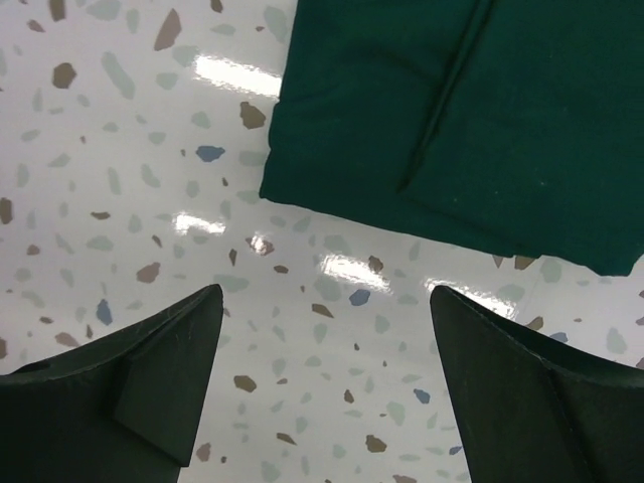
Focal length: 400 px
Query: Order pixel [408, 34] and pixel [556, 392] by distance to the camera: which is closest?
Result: Pixel [556, 392].
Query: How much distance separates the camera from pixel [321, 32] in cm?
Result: 21.7 centimeters.
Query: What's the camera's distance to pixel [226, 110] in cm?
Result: 26.0 centimeters.
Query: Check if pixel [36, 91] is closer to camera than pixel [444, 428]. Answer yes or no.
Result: Yes.
